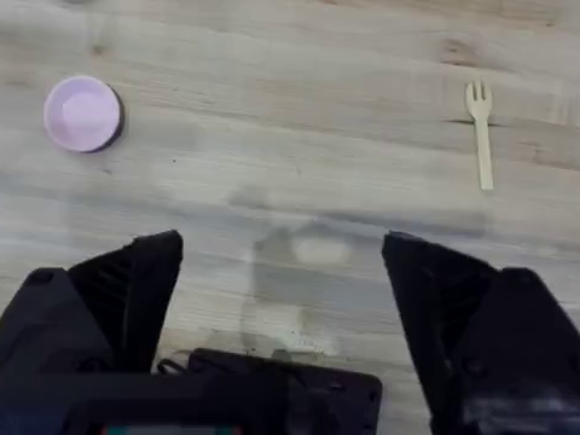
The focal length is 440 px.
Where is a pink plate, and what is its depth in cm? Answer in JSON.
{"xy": [83, 110], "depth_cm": 46.7}
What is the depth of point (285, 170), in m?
0.467
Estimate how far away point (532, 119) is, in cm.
46.3
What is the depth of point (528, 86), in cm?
46.4
